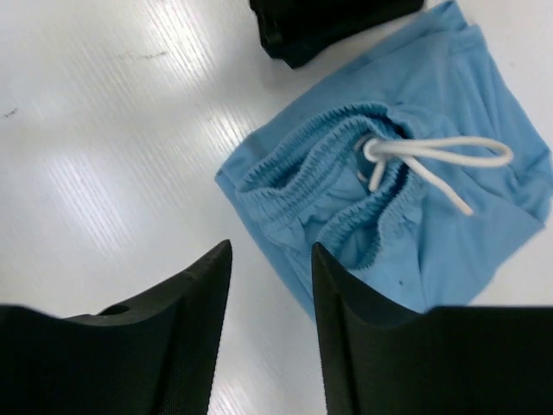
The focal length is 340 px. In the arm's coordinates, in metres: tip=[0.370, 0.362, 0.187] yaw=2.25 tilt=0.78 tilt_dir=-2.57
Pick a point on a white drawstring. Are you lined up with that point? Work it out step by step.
White drawstring: pixel (378, 151)
Where the gripper would land, going straight down: (260, 213)
Error right in the image ≈ 0.093 m
Error up in the image ≈ 0.050 m
Image right, in the arm's axes = (cos(yaw), sin(yaw)) = (cos(2.25), sin(2.25)) = (-0.628, 0.778)
Image up, in the arm's axes = (-sin(yaw), cos(yaw)) = (-0.778, -0.628)
Move = error right * image right + error up * image up = 0.093 * (-0.628, 0.778) + 0.050 * (-0.778, -0.628) = (-0.097, 0.041) m
Goal = tip + move = (0.370, 0.362) + (-0.097, 0.041) = (0.273, 0.403) m
Distance to move = sqrt((-0.097)^2 + 0.041^2) = 0.105 m
Lined up (within 0.02 m)? 0.105 >= 0.02, so no
